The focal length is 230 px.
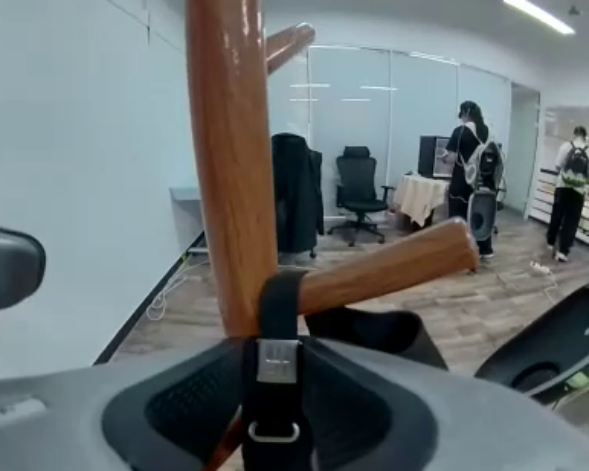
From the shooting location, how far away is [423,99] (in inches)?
98.44

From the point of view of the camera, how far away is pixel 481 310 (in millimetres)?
1449

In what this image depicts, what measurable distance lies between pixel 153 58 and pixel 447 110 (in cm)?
337.9

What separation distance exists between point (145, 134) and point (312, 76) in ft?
6.65

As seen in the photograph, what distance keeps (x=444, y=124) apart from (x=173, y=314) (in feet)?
12.11

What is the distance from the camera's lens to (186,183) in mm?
1903

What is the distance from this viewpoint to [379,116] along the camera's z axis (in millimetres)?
2585

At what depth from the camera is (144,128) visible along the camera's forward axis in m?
1.32

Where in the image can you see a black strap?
(276,398)

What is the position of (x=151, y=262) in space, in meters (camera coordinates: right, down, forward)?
(-1.057, 0.218, 1.536)

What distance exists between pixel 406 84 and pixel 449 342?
9.293 feet

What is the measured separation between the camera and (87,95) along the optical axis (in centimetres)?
78.3

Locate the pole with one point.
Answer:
[229, 92]

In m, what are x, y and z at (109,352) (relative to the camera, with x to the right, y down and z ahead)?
(-1.070, 0.715, 1.044)

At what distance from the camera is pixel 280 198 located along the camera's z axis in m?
1.78

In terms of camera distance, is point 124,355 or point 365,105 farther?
point 365,105

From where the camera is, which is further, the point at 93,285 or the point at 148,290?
the point at 148,290

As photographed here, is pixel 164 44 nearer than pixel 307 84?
Yes

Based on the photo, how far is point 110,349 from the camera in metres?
1.06
